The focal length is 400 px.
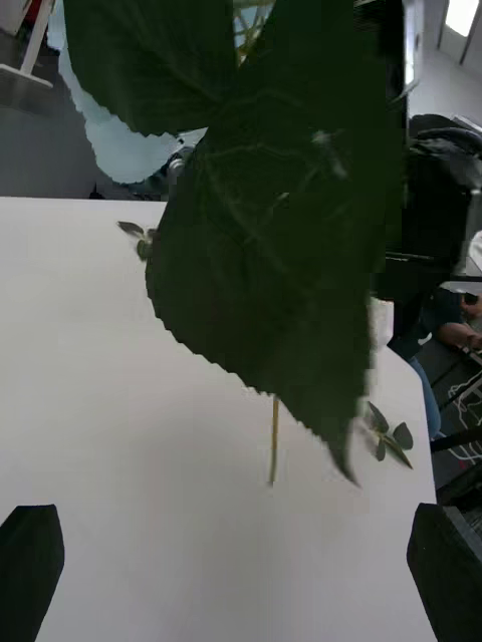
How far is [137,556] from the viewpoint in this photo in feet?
0.90

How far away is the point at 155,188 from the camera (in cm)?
222.8

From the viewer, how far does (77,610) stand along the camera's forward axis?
23.1 cm

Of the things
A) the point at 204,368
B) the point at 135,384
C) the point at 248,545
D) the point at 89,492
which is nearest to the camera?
the point at 89,492

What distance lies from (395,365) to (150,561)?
806 mm

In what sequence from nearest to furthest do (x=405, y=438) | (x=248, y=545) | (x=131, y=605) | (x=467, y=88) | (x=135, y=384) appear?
(x=131, y=605) < (x=248, y=545) < (x=135, y=384) < (x=405, y=438) < (x=467, y=88)

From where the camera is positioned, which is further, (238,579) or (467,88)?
(467,88)

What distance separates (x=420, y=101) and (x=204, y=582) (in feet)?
19.93

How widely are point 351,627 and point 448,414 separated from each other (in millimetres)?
3568

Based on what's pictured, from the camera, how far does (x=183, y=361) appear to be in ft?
1.57

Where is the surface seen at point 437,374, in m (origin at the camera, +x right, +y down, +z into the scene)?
(1.991, 0.538, 3.931)

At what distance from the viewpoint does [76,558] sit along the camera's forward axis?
25.2 centimetres

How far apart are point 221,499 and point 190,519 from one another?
4.0 centimetres

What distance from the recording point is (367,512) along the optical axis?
460 millimetres

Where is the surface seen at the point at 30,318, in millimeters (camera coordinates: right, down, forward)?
(-206, -3, 388)

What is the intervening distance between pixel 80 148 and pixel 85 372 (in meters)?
3.40

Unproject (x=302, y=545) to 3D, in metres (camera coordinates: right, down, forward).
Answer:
(0.060, 0.211, 0.367)

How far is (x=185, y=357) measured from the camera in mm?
488

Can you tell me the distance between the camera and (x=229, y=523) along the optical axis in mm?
339

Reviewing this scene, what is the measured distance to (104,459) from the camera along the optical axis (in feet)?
1.04

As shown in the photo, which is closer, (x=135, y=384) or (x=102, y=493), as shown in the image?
(x=102, y=493)

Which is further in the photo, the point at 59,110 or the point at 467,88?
the point at 467,88

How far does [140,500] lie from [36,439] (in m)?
0.09
